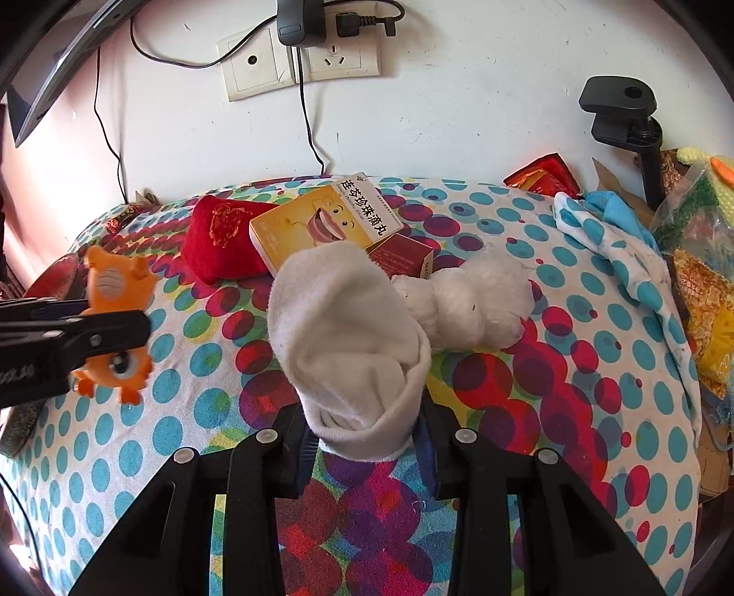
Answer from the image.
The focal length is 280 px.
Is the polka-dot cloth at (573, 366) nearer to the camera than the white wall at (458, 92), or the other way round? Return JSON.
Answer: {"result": "polka-dot cloth"}
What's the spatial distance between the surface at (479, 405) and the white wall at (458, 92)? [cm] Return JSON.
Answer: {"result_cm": 26.9}
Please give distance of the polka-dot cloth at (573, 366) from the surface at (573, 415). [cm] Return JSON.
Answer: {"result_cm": 3.0}
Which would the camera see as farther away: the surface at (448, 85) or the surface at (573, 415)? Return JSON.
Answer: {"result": "surface at (448, 85)"}
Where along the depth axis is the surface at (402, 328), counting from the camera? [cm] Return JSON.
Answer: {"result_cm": 8.6}
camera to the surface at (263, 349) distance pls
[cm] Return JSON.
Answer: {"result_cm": 15.4}
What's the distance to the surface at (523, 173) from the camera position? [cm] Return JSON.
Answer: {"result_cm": 24.1}
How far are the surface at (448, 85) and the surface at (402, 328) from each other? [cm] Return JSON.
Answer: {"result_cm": 25.6}
